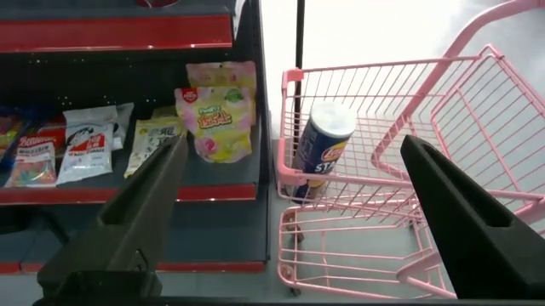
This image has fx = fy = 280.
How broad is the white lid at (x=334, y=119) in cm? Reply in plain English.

Just about 6.7 centimeters.

